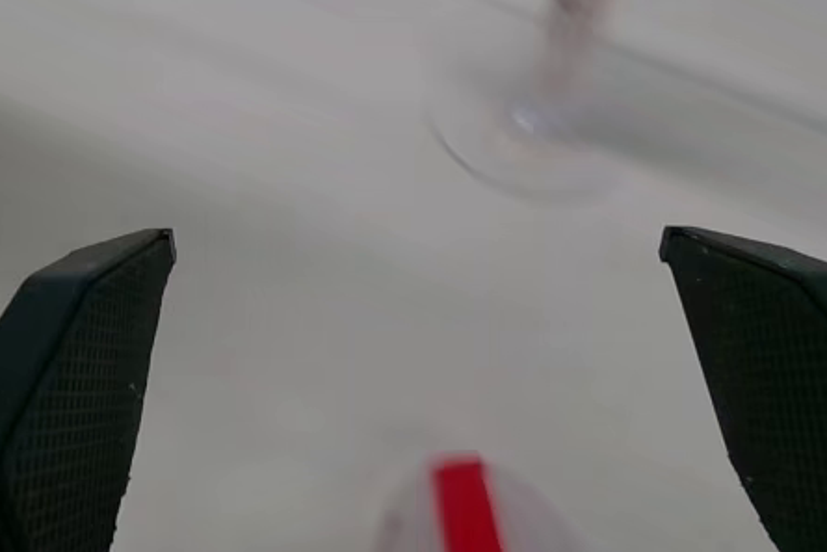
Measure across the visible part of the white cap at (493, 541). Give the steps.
Real span ≈ 4.0 cm
Endpoints: (380, 541), (567, 541)
Span in the image = 567 - 380 = 187 px
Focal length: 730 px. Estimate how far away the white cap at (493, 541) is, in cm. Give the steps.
Depth = focal length · real span / span in the image = 730 · 4.0 / 187 = 15.6 cm
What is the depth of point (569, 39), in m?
0.24
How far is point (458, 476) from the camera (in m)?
0.17
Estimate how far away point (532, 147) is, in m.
0.26
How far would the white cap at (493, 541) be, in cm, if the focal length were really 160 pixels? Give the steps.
Depth = focal length · real span / span in the image = 160 · 4.0 / 187 = 3.4 cm
